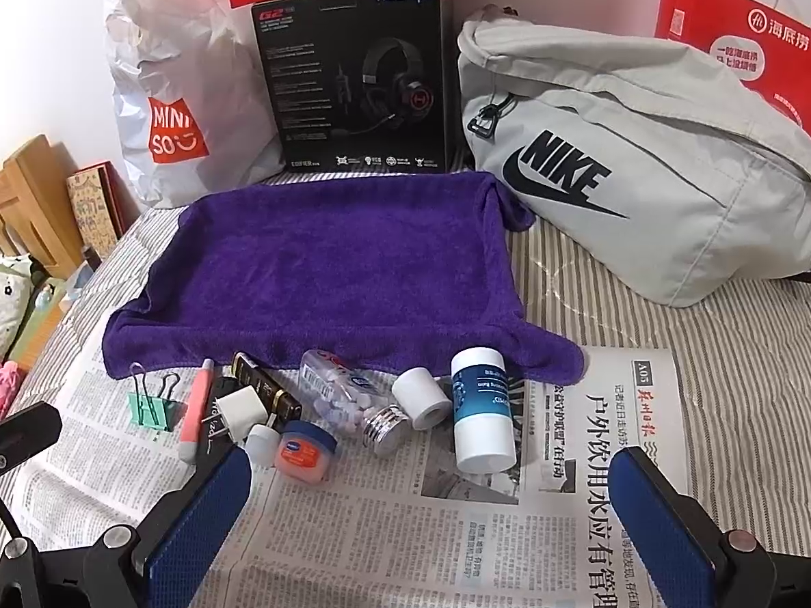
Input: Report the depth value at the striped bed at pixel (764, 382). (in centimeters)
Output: 26.9 cm
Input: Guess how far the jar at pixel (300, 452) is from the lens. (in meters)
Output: 0.243 m
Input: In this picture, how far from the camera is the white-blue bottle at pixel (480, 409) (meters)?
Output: 0.241 m
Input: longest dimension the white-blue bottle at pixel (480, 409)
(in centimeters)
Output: 7.9 cm
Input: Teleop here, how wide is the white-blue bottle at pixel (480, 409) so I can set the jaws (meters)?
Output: 0.035 m
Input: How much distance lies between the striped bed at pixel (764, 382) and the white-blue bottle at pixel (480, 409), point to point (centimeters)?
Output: 25.2 cm
